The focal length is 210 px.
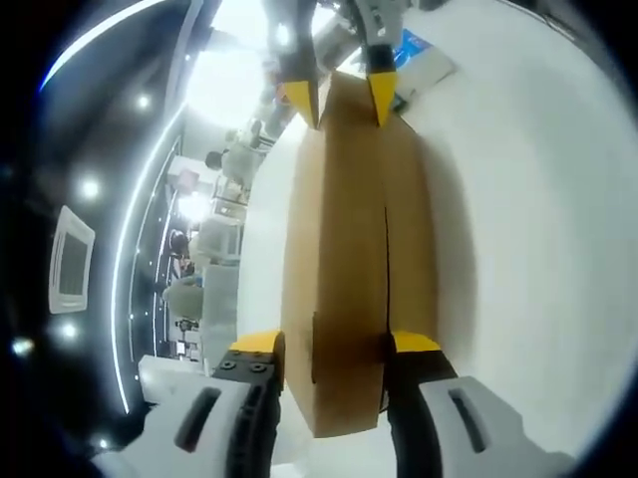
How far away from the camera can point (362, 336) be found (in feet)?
0.359

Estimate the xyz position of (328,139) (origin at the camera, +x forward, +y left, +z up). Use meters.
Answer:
(0.134, 0.002, 0.072)

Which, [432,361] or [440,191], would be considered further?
[440,191]

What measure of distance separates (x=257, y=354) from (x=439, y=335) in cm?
17.1

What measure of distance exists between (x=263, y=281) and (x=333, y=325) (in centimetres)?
53.3

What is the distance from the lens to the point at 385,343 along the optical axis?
4.40 inches

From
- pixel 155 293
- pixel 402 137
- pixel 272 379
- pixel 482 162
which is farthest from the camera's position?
pixel 155 293

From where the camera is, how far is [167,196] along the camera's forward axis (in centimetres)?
363.0

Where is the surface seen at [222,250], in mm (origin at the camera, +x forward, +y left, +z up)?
(2096, 1179, -77)

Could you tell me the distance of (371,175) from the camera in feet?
0.453

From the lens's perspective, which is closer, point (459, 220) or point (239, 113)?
point (459, 220)

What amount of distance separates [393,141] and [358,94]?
58 mm

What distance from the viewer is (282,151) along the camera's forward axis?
2.285 feet

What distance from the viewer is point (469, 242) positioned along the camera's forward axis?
0.558ft

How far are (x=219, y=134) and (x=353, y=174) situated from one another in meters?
4.685

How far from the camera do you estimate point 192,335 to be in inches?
162.37

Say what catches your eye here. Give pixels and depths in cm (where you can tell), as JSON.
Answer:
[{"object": "brown cardboard shoe box", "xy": [349, 249], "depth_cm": 11.8}, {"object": "white table", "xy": [528, 218]}]

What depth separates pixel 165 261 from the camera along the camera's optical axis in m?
3.765
